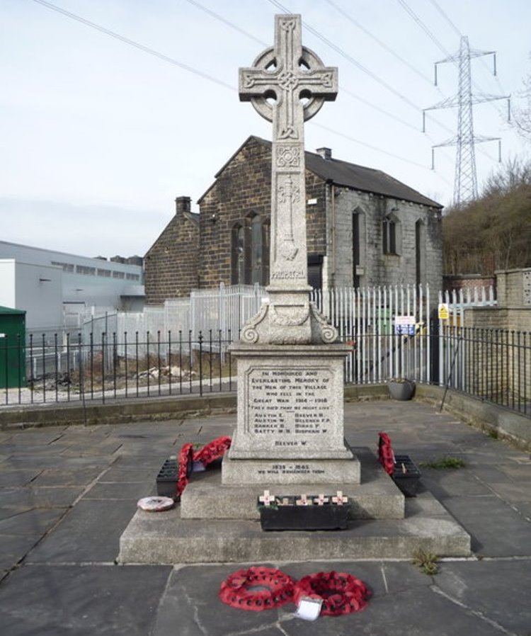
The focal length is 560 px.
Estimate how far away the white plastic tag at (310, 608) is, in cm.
336.6
